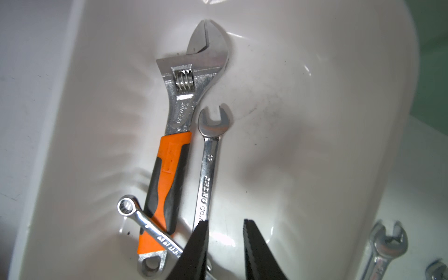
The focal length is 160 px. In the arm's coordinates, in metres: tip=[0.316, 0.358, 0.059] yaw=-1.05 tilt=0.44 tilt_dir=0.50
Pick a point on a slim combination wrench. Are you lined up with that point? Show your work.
Slim combination wrench: pixel (207, 174)
Where the gripper would land: (224, 199)
Offset right in the image ≈ -0.015 m
Offset up in the image ≈ 0.021 m
Image right, in the arm's axes = (cos(yaw), sin(yaw)) = (cos(-1.05), sin(-1.05)) = (0.498, -0.867)
Image up, in the arm's axes = (-sin(yaw), cos(yaw)) = (0.867, 0.498)
Move = offset right × image right + offset up × image up = -0.015 × (0.498, -0.867) + 0.021 × (0.867, 0.498) = (0.011, 0.023) m
New position = tip + move = (0.316, 0.358) + (0.011, 0.023) = (0.327, 0.381) m
Length of the move = √(0.011² + 0.023²) = 0.025 m
Lined up (within 0.02 m)? 0.025 ≥ 0.02, so no
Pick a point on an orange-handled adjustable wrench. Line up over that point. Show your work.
Orange-handled adjustable wrench: pixel (179, 116)
Where the gripper would land: (224, 199)
Offset right in the image ≈ -0.037 m
Offset up in the image ≈ 0.066 m
Image right, in the arm's axes = (cos(yaw), sin(yaw)) = (cos(-1.05), sin(-1.05)) = (0.498, -0.867)
Image up, in the arm's axes = (-sin(yaw), cos(yaw)) = (0.867, 0.498)
Move = offset right × image right + offset up × image up = -0.037 × (0.498, -0.867) + 0.066 × (0.867, 0.498) = (0.039, 0.065) m
New position = tip + move = (0.316, 0.358) + (0.039, 0.065) = (0.355, 0.423) m
Length of the move = √(0.039² + 0.065²) = 0.076 m
Lined up before moving (within 0.02 m)? 0.076 ≥ 0.02, so no
